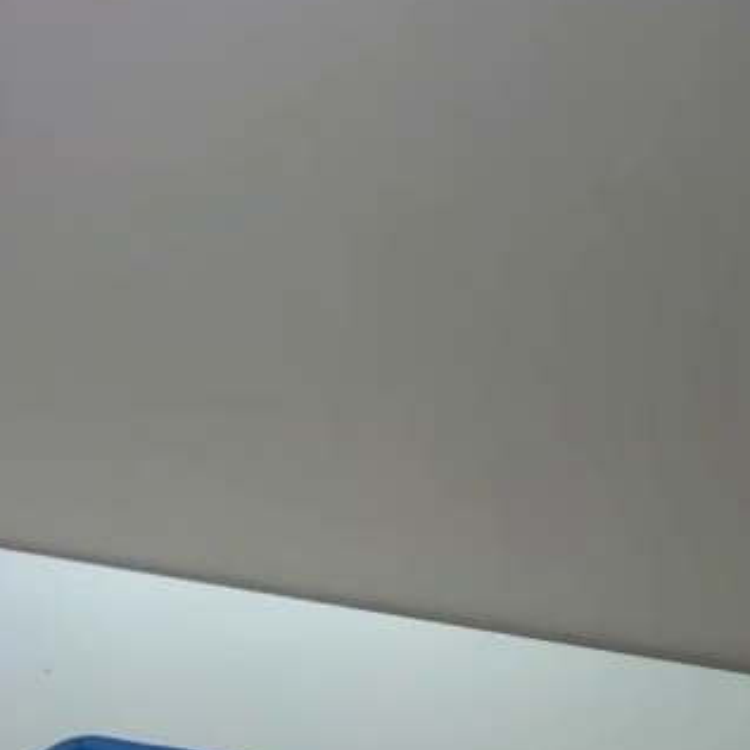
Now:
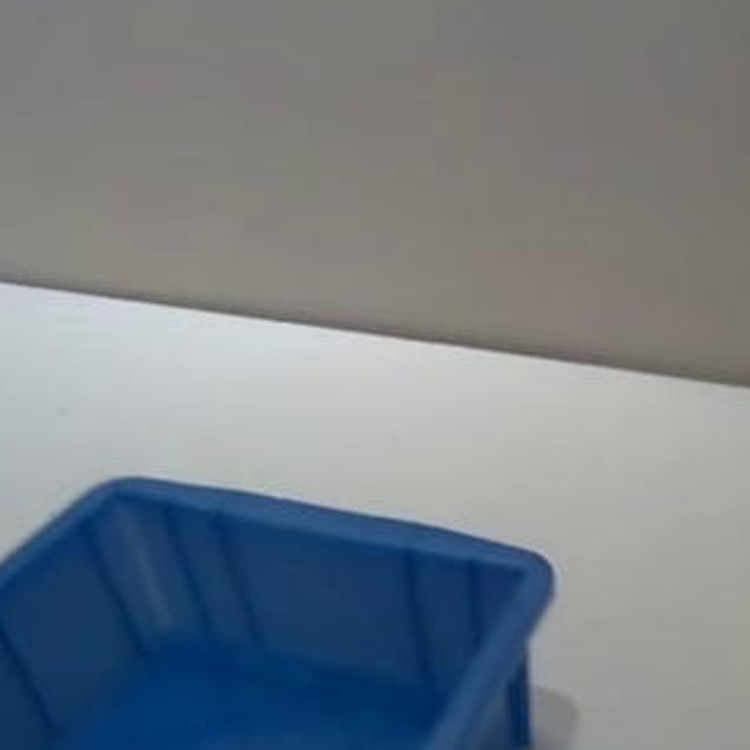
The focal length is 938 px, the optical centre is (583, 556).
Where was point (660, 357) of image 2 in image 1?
[585, 631]
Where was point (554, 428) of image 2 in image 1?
[484, 694]
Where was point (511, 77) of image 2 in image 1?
[457, 401]
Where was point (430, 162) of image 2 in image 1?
[388, 464]
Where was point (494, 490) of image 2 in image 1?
out of view
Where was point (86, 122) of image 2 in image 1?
[97, 422]
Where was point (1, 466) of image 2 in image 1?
out of view
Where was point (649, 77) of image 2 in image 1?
[569, 405]
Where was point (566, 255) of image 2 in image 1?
[501, 543]
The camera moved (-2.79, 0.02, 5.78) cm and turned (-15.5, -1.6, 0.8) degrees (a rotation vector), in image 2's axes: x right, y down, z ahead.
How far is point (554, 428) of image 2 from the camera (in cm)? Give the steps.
In image 1: (484, 694)
Lens distortion: small
Corrected for the turn = (484, 694) rotated by (15.5, 1.6, -0.8) degrees = (511, 440)
Disparity in x = 511 − 554 = -43 px
Pixels from centre = 511 − 583 = -72 px
Depth = (focal length × move right − pixels from centre × move ahead) / disparity = (938 × (-2.79) − (-72) × 5.78) / (-43) = (-2617.02 − (-416.16)) / (-43) = -2200.86 / (-43) = 51.2 cm
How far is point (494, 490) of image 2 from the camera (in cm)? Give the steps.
In image 1: out of view, so can't triangulate
Estimated depth ≈ 46.2 cm
